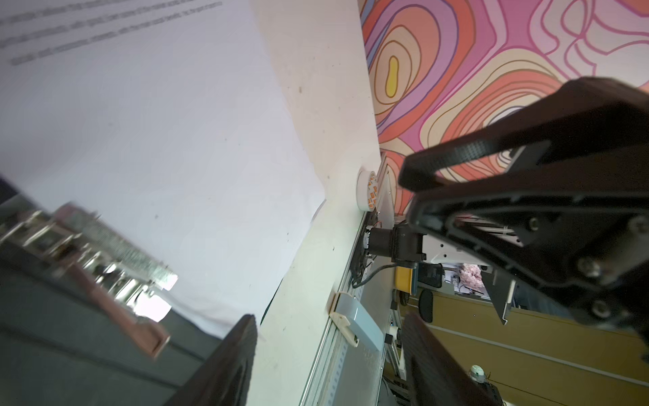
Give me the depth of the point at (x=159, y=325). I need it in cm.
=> Depth: 15.4 cm.
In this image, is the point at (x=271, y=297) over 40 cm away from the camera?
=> No
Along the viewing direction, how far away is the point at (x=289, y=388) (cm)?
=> 30.0 cm.
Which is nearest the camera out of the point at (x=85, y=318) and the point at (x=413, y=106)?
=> The point at (x=85, y=318), by the look of it.
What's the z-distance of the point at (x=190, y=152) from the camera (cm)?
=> Around 17.0 cm.
